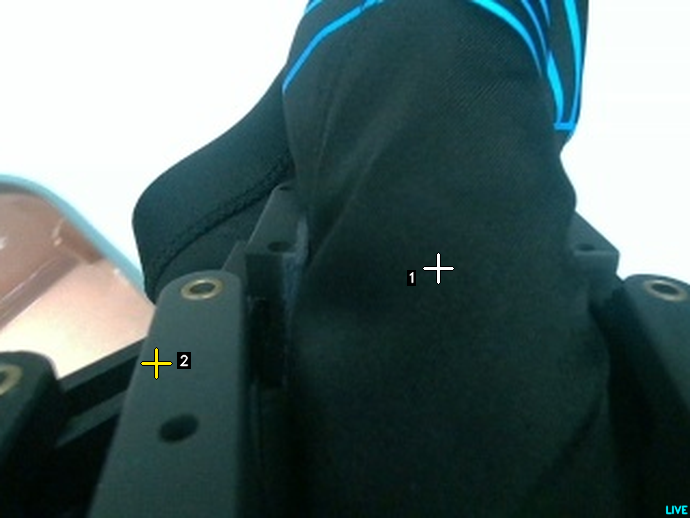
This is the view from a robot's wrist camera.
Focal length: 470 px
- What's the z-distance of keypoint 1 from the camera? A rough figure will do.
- 7 cm
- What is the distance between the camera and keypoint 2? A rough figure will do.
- 6 cm
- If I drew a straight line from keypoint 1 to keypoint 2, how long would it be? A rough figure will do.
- 4 cm
